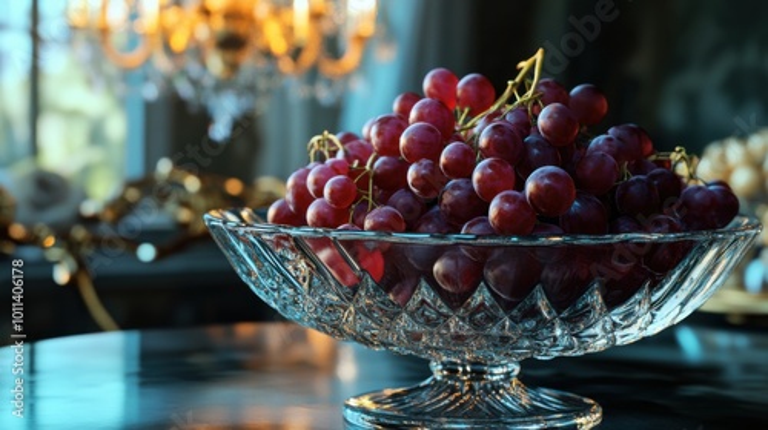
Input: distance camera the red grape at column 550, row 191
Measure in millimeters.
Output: roughly 769 mm
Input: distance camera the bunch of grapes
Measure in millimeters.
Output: roughly 780 mm
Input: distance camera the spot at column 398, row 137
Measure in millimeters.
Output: roughly 840 mm
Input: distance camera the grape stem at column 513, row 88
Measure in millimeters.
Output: roughly 834 mm
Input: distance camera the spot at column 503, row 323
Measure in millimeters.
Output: roughly 770 mm
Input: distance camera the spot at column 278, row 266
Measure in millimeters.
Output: roughly 806 mm
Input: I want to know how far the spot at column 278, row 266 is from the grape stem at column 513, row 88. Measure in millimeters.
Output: roughly 130 mm
